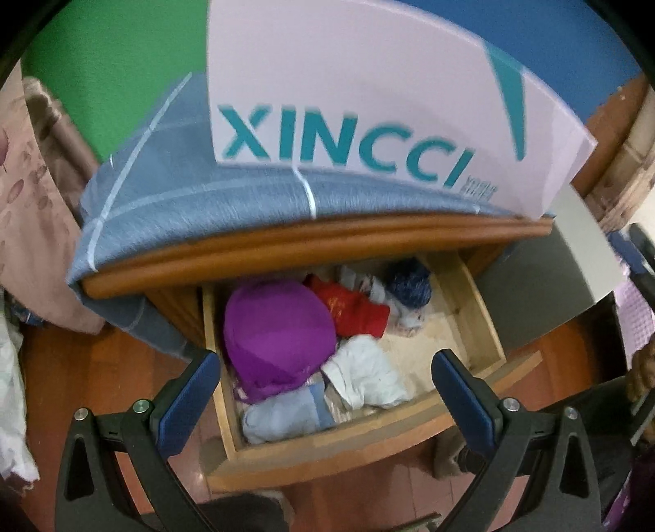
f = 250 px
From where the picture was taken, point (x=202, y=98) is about 204 mm away.
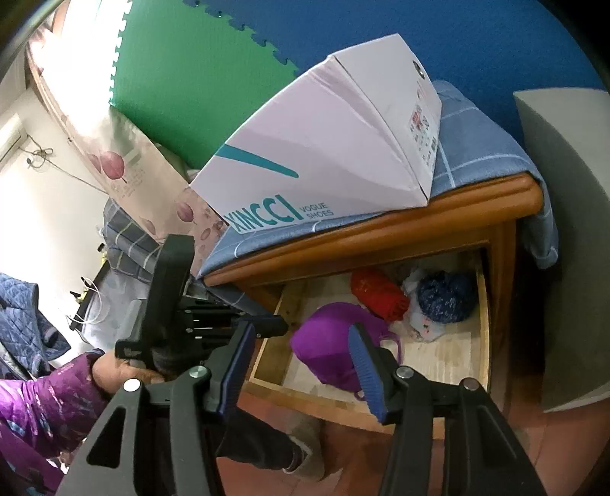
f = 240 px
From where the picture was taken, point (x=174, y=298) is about 163 mm away.
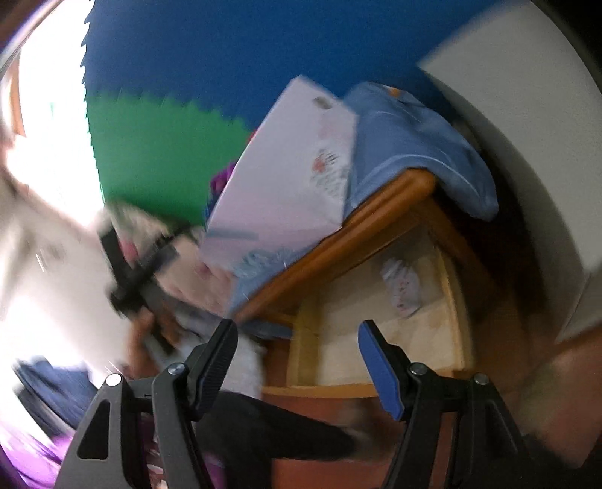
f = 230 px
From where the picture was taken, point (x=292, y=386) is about 437 mm away.
